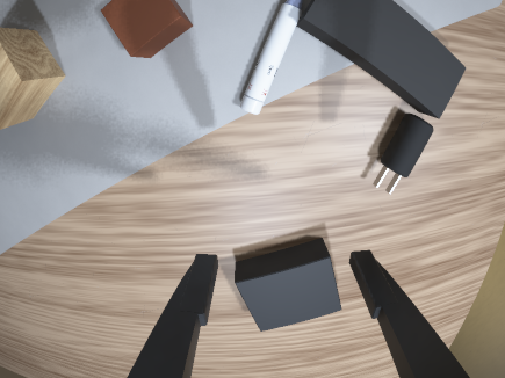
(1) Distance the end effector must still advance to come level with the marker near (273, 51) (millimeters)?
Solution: 66
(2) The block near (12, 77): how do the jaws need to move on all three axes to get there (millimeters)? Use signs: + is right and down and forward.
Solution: [-158, -93, 22]
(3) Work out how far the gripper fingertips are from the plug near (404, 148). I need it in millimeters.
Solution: 110
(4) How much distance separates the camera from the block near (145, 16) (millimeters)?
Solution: 127
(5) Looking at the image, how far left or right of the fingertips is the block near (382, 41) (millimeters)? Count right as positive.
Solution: 60
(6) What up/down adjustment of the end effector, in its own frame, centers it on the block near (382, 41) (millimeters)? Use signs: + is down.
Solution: -103
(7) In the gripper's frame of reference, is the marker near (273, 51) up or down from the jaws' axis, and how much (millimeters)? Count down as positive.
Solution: -94
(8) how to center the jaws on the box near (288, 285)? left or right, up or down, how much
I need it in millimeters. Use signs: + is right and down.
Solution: [9, 67]
